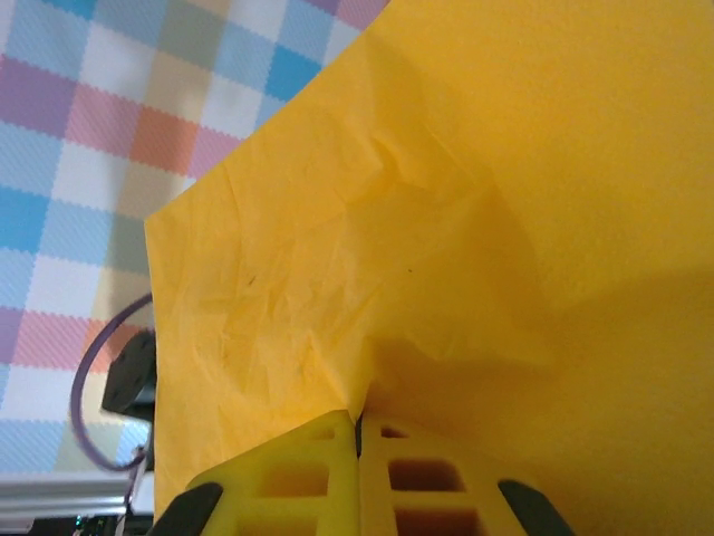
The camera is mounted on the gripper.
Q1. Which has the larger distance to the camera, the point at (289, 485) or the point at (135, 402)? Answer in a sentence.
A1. That would be the point at (135, 402).

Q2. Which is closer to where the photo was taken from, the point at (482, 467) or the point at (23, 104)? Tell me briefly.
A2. Should be the point at (482, 467).

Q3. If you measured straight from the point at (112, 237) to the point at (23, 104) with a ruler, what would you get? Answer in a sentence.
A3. That's roughly 21.4 cm.

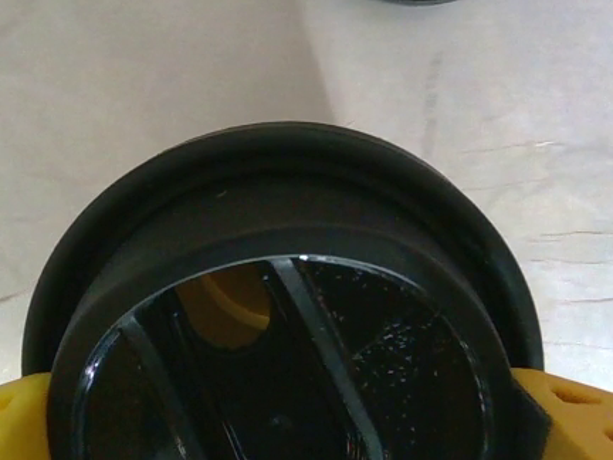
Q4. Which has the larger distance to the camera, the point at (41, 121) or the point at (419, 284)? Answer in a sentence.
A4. That would be the point at (41, 121).

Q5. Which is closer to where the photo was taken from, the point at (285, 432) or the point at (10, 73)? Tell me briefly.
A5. Should be the point at (285, 432).

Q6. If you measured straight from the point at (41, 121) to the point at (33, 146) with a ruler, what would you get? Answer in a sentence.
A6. That's roughly 1.0 cm.

